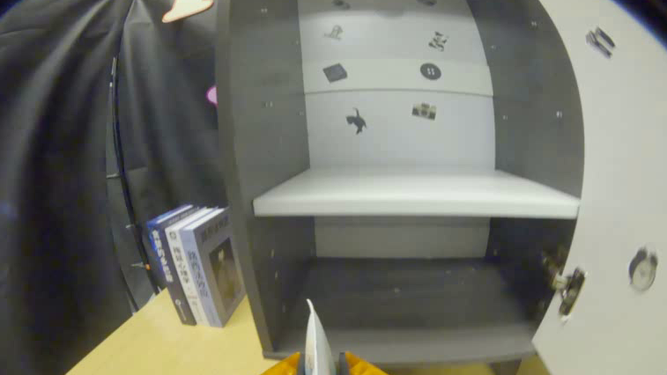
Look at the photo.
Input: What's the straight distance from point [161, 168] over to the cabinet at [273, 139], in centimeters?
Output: I'd say 49.7 centimeters.
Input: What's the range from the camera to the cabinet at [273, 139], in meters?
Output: That's 0.331 meters.
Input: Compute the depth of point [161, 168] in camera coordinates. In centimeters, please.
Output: I'd estimate 66.0 centimeters.
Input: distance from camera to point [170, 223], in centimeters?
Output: I'd say 46.2 centimeters.
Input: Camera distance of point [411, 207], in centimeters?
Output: The camera is 23.6 centimeters from point [411, 207].
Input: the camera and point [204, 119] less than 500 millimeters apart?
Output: No
